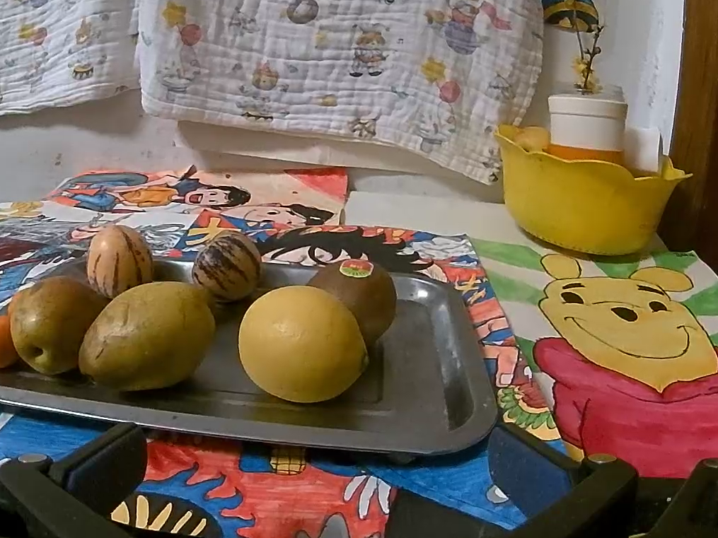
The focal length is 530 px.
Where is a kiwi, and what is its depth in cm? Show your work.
Position in the image: (364, 286)
Endpoints: (335, 264), (390, 324)
Apparent size = √((390 - 335)² + (324 - 264)²) = 81 px
True size ≈ 4.5 cm
Depth = focal length · true size / apparent size = 530 · 4.5 / 81 = 29.4 cm
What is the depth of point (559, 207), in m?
0.45
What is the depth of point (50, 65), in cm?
60.1
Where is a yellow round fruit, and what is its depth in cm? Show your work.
Position in the image: (301, 343)
Endpoints: (240, 356), (361, 332)
Apparent size = √((361 - 240)² + (356 - 332)²) = 123 px
True size ≈ 6.0 cm
Depth = focal length · true size / apparent size = 530 · 6.0 / 123 = 25.9 cm
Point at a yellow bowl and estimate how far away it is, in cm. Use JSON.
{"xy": [584, 206], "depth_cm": 43.0}
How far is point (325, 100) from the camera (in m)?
0.58
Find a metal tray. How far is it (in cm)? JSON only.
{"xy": [423, 398], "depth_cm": 26.7}
